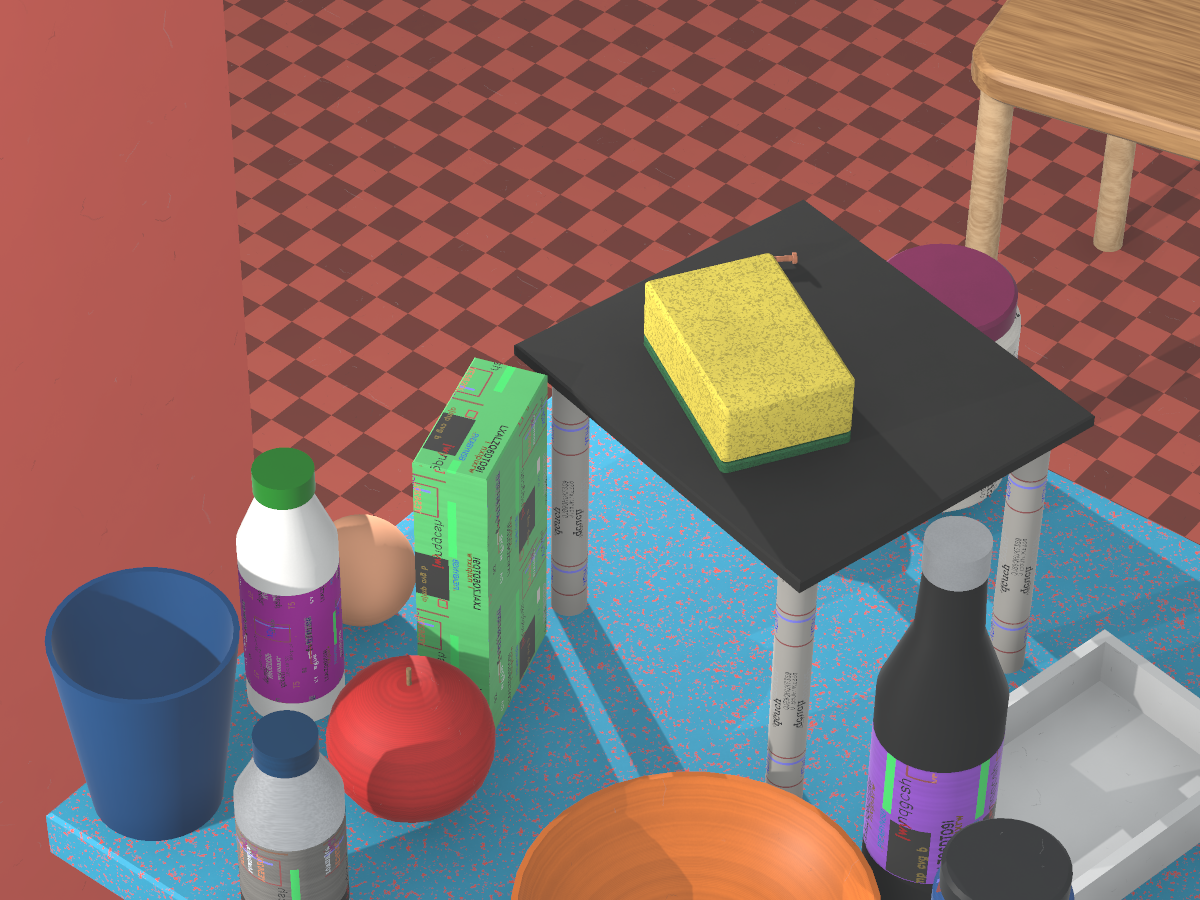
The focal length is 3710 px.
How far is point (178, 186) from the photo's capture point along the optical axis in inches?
90.15

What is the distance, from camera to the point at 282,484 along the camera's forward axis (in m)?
1.752

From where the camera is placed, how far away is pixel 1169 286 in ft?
11.507

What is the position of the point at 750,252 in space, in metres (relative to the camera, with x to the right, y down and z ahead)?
(0.075, -0.099, 1.852)

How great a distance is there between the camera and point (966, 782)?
167.4 cm

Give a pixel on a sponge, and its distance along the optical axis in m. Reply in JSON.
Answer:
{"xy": [748, 362], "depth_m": 1.729}

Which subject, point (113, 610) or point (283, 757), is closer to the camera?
point (283, 757)

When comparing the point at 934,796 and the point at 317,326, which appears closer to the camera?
the point at 934,796

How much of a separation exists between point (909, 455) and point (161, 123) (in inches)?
26.86

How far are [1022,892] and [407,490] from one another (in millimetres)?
1742

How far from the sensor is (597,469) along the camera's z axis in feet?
6.512

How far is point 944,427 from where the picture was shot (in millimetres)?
1756

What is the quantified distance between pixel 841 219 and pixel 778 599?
188.7 centimetres

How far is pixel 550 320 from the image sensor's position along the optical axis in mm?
3459

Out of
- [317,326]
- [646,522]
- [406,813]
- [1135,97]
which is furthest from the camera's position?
[317,326]

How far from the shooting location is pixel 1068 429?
1757 mm

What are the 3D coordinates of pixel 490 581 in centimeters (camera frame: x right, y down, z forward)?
(-5.2, 6.3, 176.5)

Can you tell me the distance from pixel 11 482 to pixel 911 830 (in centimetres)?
78.8

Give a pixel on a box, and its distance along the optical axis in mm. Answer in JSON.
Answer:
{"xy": [484, 529], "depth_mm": 1739}
